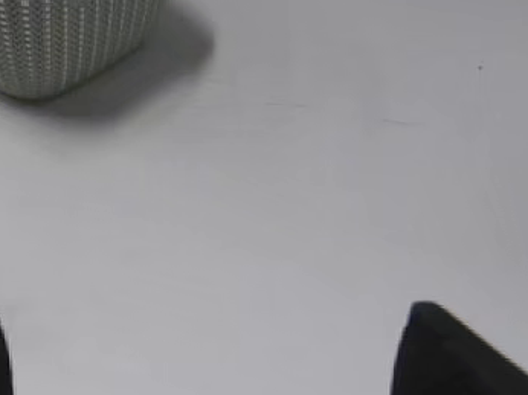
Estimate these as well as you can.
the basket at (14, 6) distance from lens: 37.2 cm.
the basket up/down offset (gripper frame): Up by 1.2 cm.
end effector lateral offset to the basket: Left by 9.0 cm.
